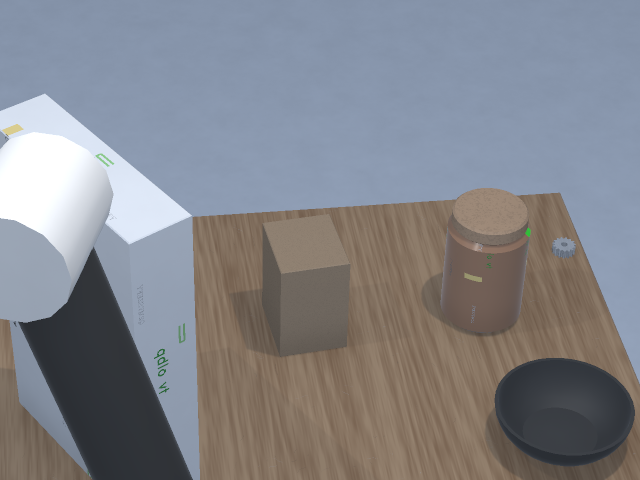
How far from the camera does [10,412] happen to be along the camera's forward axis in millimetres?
1446

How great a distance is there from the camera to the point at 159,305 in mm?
1206

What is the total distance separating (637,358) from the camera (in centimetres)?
265.1

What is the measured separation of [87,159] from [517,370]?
22.09 inches

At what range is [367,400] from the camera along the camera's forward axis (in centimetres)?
146.8

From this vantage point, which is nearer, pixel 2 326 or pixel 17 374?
pixel 17 374

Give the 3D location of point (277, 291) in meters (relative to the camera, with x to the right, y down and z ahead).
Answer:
(-0.037, 0.045, 1.476)

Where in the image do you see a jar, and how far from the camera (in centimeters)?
(485,260), 148.1 centimeters

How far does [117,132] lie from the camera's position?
3103 millimetres

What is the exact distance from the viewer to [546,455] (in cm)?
137.5

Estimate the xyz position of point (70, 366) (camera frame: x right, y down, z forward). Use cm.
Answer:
(-15.3, 7.7, 102.6)

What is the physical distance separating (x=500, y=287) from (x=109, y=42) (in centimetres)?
198.3

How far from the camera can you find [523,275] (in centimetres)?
151.8

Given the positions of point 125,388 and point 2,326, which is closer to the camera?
point 125,388

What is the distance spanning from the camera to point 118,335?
1.037 m

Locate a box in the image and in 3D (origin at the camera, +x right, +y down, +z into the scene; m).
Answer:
[305, 284], at (-0.013, 0.039, 1.462)

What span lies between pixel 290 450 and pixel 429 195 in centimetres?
159.2

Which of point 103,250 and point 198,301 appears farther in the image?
point 198,301

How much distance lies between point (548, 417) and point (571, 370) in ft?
0.152
